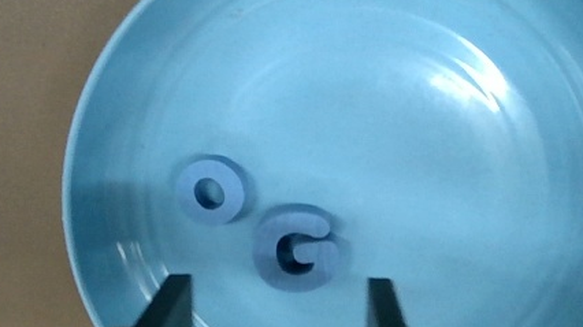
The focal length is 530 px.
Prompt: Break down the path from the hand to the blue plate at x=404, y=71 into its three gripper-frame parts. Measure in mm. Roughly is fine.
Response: The move is 42 mm to the right, 76 mm up and 26 mm forward.

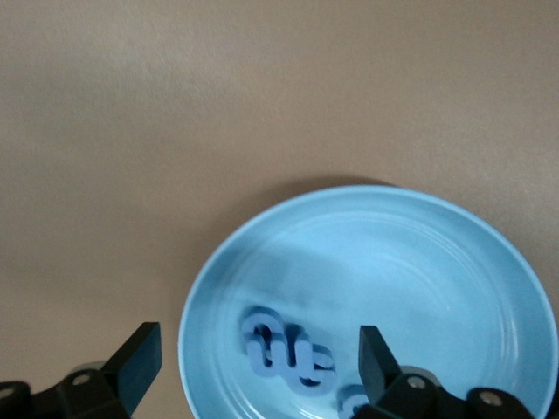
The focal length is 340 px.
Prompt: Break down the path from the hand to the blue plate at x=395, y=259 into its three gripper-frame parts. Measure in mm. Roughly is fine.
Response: The move is 73 mm to the right, 34 mm up and 26 mm forward.

